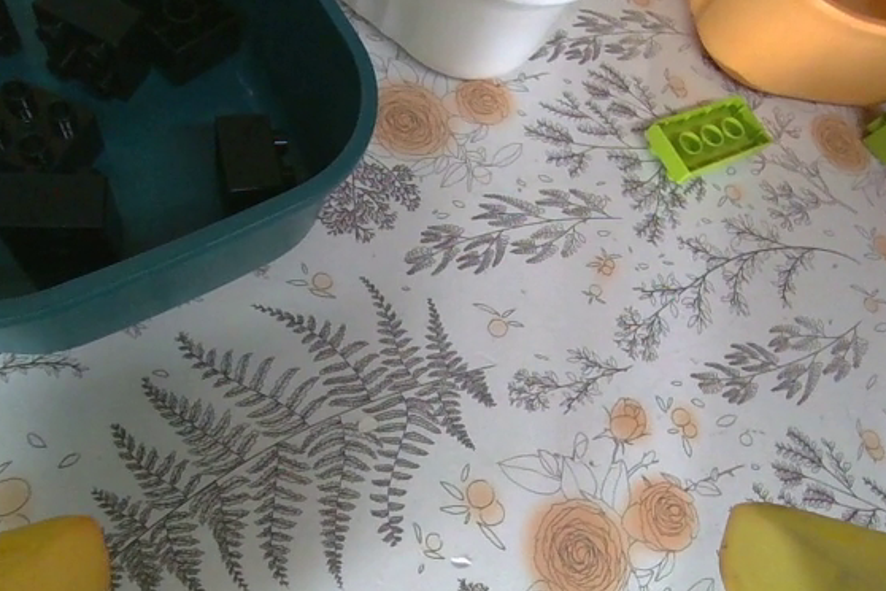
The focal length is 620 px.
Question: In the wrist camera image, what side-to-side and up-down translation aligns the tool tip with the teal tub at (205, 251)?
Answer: left 5.5 cm and up 1.4 cm

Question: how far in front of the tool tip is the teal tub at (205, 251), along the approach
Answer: 8.9 cm

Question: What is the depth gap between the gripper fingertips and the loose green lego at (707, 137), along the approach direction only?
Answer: 25.5 cm

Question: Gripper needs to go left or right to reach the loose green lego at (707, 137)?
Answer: right

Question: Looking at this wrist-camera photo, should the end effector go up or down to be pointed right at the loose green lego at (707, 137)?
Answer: up

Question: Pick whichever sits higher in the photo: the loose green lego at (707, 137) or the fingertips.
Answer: the loose green lego at (707, 137)

